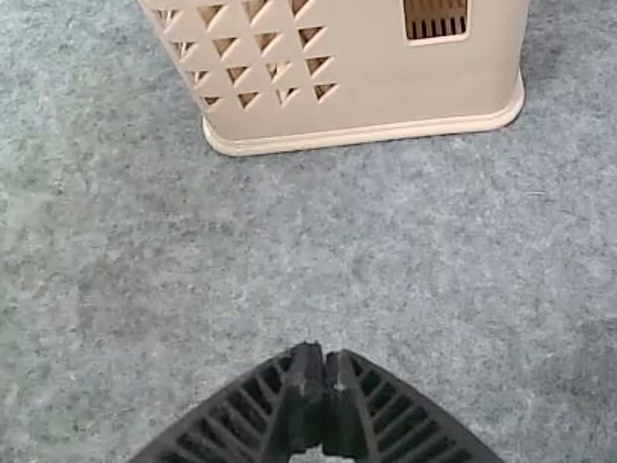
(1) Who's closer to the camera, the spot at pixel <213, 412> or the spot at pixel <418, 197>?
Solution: the spot at pixel <213, 412>
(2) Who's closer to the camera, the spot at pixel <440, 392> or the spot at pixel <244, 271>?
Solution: the spot at pixel <440, 392>
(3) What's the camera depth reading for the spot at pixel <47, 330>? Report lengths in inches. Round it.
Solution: roughly 11 inches
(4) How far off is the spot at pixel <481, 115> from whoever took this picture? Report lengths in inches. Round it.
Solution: roughly 11 inches
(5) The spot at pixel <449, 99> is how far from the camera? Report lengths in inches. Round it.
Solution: roughly 11 inches
